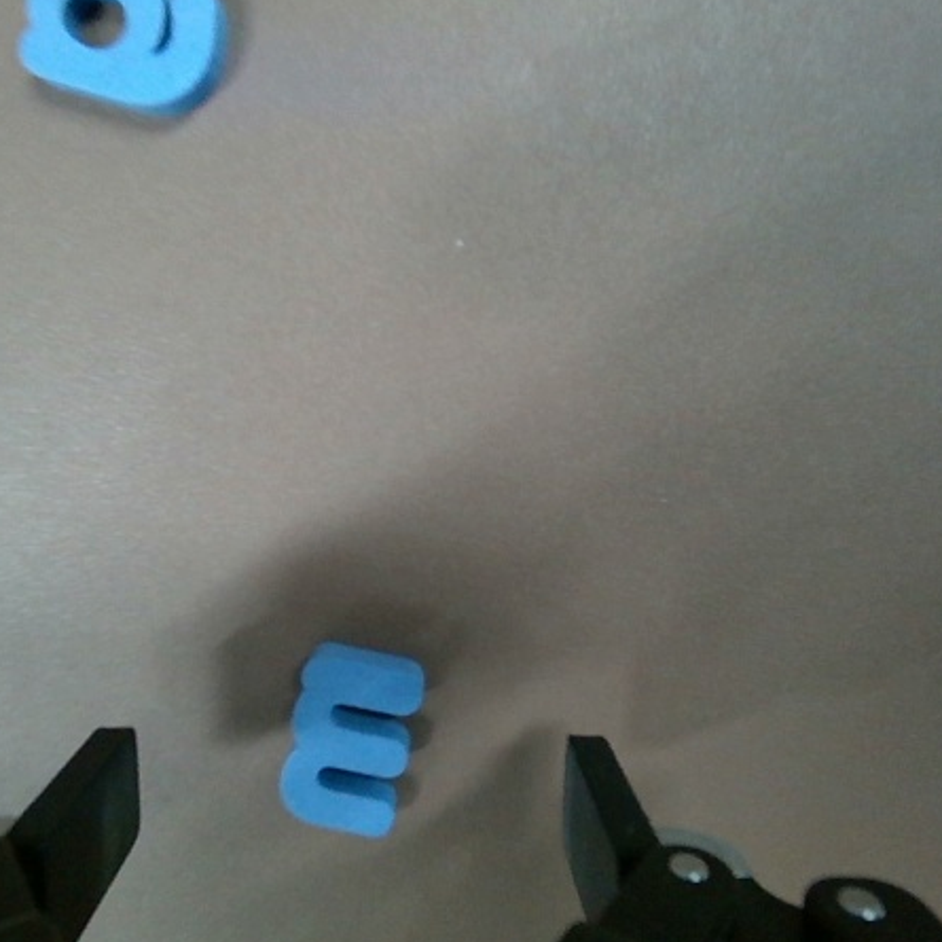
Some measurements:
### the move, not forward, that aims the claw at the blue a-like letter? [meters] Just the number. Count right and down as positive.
(-0.040, -0.142)

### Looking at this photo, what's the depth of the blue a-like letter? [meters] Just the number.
0.147

